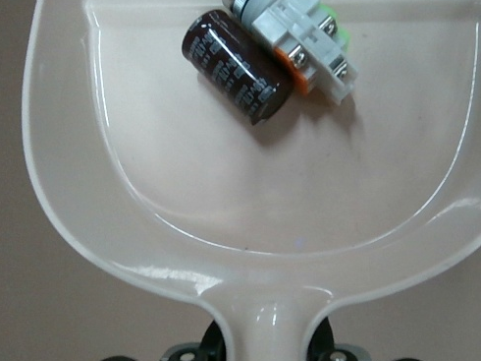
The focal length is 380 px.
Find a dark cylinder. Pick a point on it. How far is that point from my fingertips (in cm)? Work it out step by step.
Where the fingertips would meet: at (271, 342), depth ≈ 16.4 cm
Dark cylinder: at (219, 46), depth ≈ 19.4 cm
Forward = object depth - fingertip depth = 19.4 - 16.4 = 3.0 cm
Right of the fingertips ≈ -2.9 cm
Down from the fingertips ≈ -14.0 cm
Total distance = sqrt(forward^2 + right^2 + down^2) = sqrt(3.0^2 + (-2.9)^2 + (-14.0)^2) = 14.6 cm
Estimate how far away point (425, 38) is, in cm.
19.9
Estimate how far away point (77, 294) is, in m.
0.385
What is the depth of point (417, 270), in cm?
14.7
